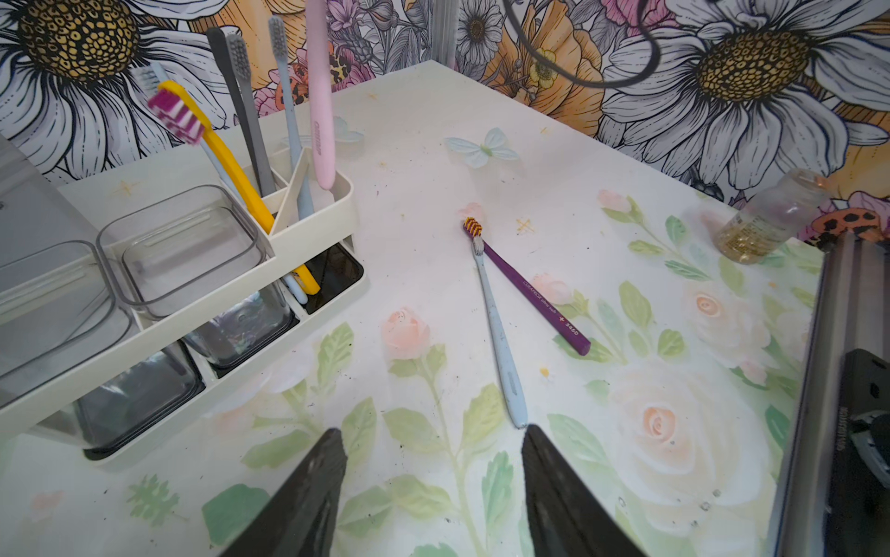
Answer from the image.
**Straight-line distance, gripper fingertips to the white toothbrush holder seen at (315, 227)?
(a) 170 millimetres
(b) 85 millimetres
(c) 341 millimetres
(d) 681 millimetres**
(a) 170 millimetres

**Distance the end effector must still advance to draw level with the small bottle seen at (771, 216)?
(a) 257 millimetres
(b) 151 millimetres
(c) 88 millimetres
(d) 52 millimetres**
(a) 257 millimetres

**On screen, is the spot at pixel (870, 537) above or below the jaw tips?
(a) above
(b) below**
(b) below

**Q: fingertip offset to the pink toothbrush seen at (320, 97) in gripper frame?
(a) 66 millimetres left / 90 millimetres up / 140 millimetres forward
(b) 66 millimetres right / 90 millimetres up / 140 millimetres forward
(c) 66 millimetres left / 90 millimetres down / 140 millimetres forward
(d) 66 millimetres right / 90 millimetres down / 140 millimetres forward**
(a) 66 millimetres left / 90 millimetres up / 140 millimetres forward

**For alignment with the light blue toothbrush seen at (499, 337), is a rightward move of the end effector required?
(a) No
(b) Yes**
(b) Yes

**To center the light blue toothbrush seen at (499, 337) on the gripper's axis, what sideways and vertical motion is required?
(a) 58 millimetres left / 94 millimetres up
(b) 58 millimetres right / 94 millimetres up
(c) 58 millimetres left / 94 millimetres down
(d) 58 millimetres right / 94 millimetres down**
(d) 58 millimetres right / 94 millimetres down

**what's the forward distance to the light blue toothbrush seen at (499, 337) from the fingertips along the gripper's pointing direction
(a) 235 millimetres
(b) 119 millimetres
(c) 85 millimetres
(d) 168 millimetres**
(d) 168 millimetres

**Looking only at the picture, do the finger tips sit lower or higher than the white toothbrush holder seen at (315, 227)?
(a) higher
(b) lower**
(b) lower

